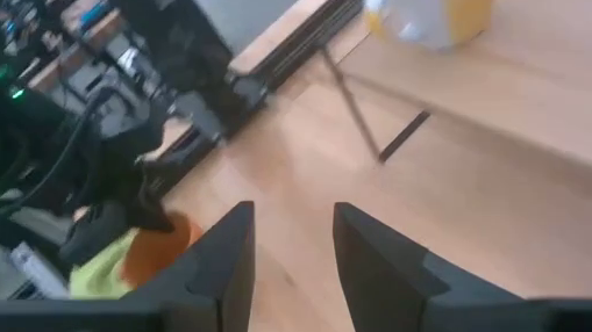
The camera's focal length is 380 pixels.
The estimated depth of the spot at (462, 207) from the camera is 15.3 in.
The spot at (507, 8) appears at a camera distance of 12.3 in.
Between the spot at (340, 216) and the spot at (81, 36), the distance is 72.0 in.
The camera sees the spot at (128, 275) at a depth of 17.6 in.
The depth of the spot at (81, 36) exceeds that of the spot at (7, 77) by 50.7 in.
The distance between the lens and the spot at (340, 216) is 4.0 in.
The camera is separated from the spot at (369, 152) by 19.1 in.
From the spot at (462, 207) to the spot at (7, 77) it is 16.4 in.
